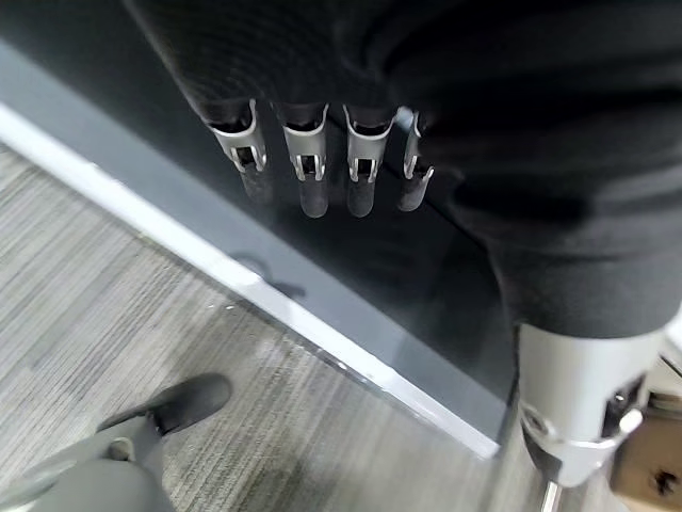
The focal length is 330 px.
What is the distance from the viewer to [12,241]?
18.93 inches

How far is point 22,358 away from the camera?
0.466 metres

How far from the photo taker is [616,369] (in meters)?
0.064

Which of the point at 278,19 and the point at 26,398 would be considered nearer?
the point at 278,19

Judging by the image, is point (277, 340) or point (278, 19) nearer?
point (278, 19)

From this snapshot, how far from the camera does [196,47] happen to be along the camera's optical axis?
0.066 metres

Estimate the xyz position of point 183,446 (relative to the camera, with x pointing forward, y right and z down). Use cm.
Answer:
(51.9, -25.5, 26.4)

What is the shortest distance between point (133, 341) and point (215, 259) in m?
0.206

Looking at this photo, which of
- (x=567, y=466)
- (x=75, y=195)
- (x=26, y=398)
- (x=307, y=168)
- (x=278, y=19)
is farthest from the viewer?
(x=75, y=195)

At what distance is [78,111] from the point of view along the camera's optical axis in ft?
1.359

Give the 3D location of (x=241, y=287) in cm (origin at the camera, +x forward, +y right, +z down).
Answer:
(45.8, -14.7, 1.7)

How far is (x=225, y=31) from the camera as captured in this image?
0.203 feet

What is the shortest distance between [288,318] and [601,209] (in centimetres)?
44.8

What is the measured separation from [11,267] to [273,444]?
1.548 ft

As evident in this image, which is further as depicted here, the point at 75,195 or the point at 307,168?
the point at 75,195

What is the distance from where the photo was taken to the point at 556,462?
0.272 feet

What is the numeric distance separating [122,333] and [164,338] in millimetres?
59

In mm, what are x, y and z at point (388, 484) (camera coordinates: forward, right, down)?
(626, 75, 391)

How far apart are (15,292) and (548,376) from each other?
0.655 m

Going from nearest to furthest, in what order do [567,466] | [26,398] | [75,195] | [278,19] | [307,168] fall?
[278,19] → [567,466] → [307,168] → [26,398] → [75,195]

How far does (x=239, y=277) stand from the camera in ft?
1.505

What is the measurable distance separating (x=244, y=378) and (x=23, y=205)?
1.374 ft

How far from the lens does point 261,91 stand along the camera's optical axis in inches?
2.94
